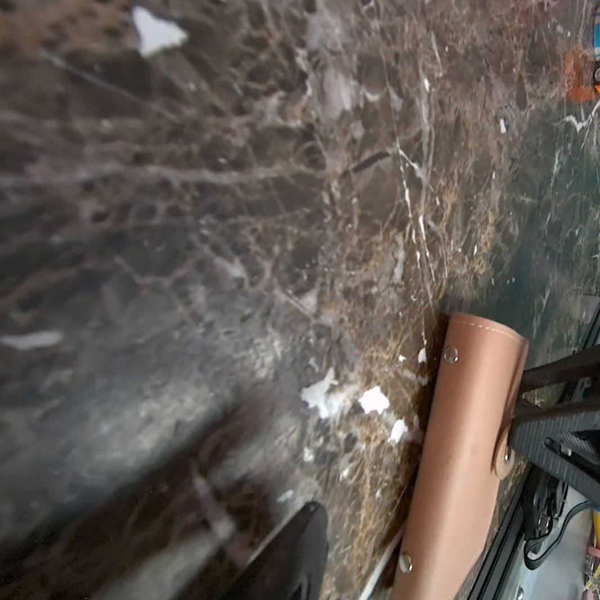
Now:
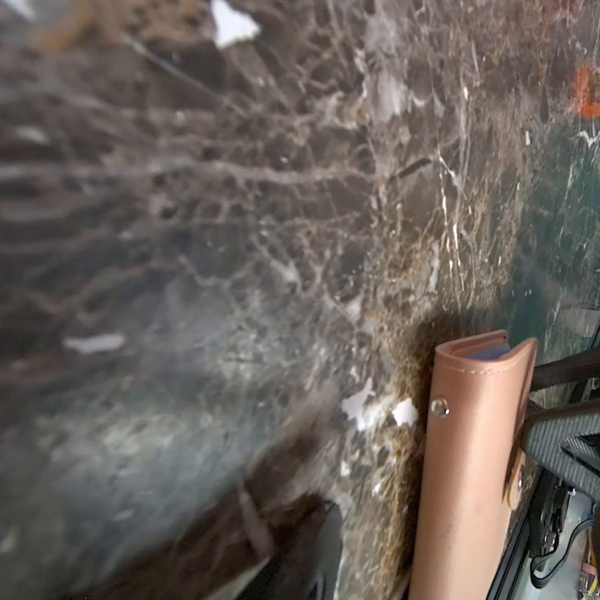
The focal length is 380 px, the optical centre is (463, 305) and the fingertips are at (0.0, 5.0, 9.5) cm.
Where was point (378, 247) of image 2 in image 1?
[333, 241]
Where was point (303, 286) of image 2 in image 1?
[251, 281]
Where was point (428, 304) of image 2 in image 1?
[393, 295]
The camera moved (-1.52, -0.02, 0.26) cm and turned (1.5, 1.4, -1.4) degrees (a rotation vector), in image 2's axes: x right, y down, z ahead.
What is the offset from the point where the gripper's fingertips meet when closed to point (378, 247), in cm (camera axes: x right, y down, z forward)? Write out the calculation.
In image 1: (333, 241)
Lens distortion: small
Corrected for the turn = (333, 241) rotated by (-1.5, -1.4, 1.4) degrees = (325, 247)
Shift in x = 325 - 378 = -53 px
Pixels from centre = 325 - 463 = -138 px
Depth = (focal length × move right - pixels from centre × move ahead) / shift = (380 × (-1.52) - (-138) × 0.26) / (-53) = (-577.6 - (-35.88)) / (-53) = -541.72 / (-53) = 10.2 cm
Right of the camera ≈ -2.3 cm
Down from the camera ≈ -1.4 cm
Offset = (right, down, depth) - fingertips = (-2.3, -1.4, 10.2) - (0.0, 5.0, 9.5) = (-2.3, -6.4, 0.7) cm
Between the fingers? no
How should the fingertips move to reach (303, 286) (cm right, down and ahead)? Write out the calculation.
In image 1: (251, 281)
Lens distortion: small
Corrected for the turn = (251, 281) rotated by (-1.5, -1.4, 1.4) degrees = (240, 285)
Shift in x = 240 - 303 = -63 px
Pixels from centre = 240 - 463 = -223 px
Depth = (focal length × move right - pixels from centre × move ahead) / shift = (380 × (-1.52) - (-223) × 0.26) / (-63) = (-577.6 - (-57.98)) / (-63) = -519.62 / (-63) = 8.2 cm
Right of the camera = (x - centre x) × depth / focal length = (303 - 463) × 8.2 / 380 = -3.5 cm
Down from the camera = (y - centre y) × depth / focal length = (286 - 305) × 8.2 / 380 = -0.4 cm
Offset = (right, down, depth) - fingertips = (-3.5, -0.4, 8.2) - (0.0, 5.0, 9.5) = (-3.5, -5.4, -1.3) cm
Between the fingers? no
